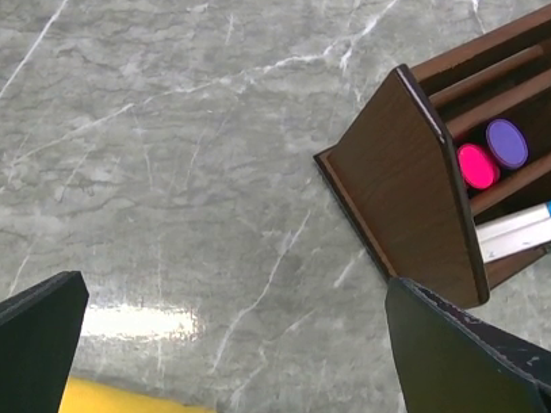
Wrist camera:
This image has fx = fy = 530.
How long is the purple cap at pixel (x=508, y=145), measured along its longest visible side? I need it in cm. Just the number.
Answer: 2.6
Tell which is farther away: the organiser or the purple cap at pixel (x=508, y=145).
Answer: organiser
How far back from the lens is the pink marker at pixel (x=481, y=172)? I need it in cm. Just the number.
Answer: 28.6
